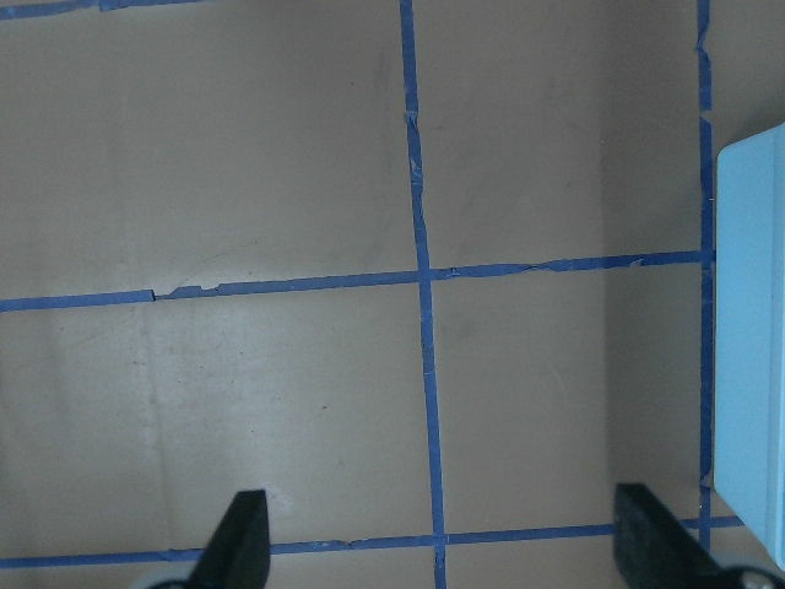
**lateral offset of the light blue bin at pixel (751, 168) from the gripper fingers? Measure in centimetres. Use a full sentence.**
To be in line with the light blue bin at pixel (751, 168), the fingertips should slide 25.4 centimetres to the right.

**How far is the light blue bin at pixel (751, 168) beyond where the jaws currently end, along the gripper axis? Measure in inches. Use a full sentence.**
The along-axis distance from the fingertips to the light blue bin at pixel (751, 168) works out to 11.1 inches.

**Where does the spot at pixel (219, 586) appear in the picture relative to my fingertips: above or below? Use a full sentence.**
The spot at pixel (219, 586) appears below the fingertips in the picture.

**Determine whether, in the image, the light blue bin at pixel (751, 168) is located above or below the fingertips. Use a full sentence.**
In the image, the light blue bin at pixel (751, 168) is above the fingertips.

